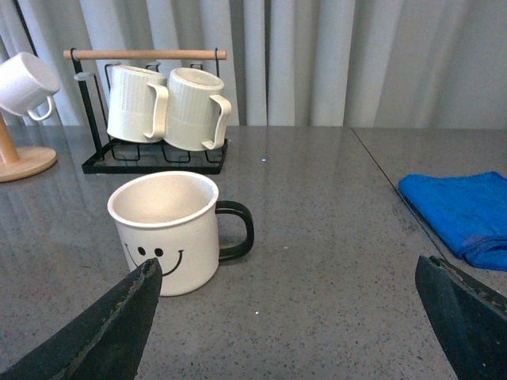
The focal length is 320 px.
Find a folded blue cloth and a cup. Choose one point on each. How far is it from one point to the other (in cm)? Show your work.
Folded blue cloth: at (463, 210), depth ≈ 37.9 cm
Cup: at (168, 231), depth ≈ 24.6 cm
Difference in the image plane ≈ 32.1 cm
Depth difference = 37.9 - 24.6 = 13.3 cm
Distance = sqrt(difference in the image plane^2 + depth difference^2) = sqrt(32.1^2 + 13.3^2) = 34.7 cm
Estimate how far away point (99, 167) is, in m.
0.51
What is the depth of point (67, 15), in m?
0.64
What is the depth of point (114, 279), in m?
0.31
